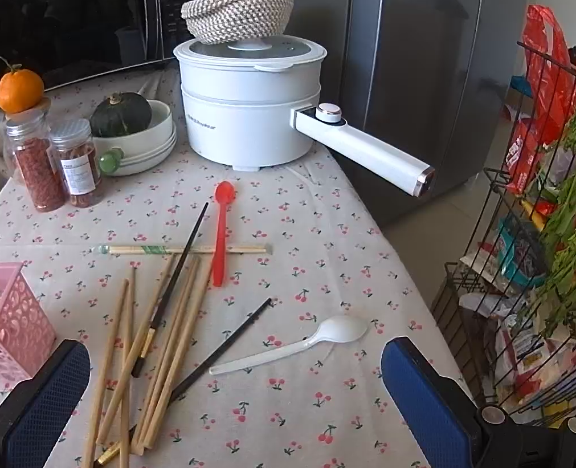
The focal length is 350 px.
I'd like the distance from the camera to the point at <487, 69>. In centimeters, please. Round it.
About 82 cm.
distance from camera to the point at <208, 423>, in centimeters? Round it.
It's 25 cm away.
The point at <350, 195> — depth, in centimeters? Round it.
It's roughly 51 cm from the lens.
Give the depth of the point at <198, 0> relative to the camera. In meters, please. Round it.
Somewhere near 0.41 m.
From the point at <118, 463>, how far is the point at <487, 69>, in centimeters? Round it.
It's about 115 cm.
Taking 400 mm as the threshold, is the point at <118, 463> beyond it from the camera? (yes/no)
No
